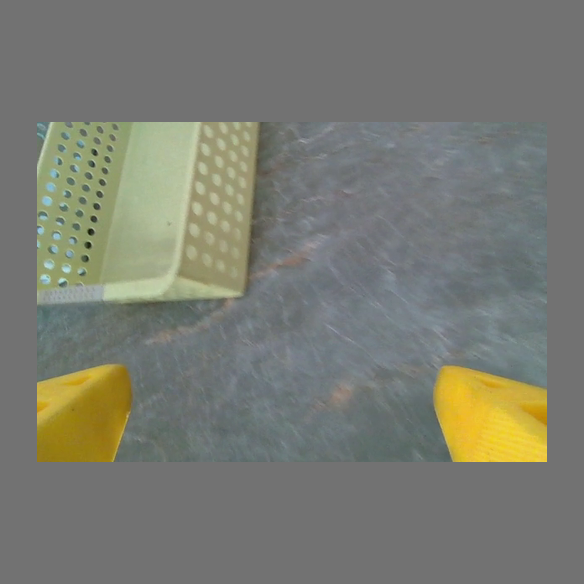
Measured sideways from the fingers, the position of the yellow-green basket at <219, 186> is 0.045 m to the left.
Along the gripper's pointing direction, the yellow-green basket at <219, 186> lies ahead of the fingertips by 0.163 m.
